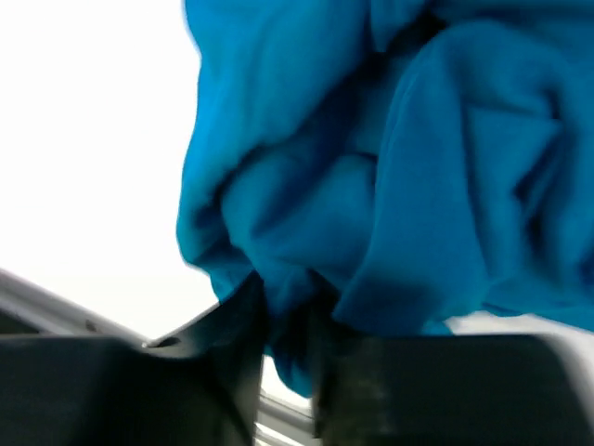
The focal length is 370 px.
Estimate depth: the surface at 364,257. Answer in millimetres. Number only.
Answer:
104
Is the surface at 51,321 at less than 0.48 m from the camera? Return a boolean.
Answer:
True
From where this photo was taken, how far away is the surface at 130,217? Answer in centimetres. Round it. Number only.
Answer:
20
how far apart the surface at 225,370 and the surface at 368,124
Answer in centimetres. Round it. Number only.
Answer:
8
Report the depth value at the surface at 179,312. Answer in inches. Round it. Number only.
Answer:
9
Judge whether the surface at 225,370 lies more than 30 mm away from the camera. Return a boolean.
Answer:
True
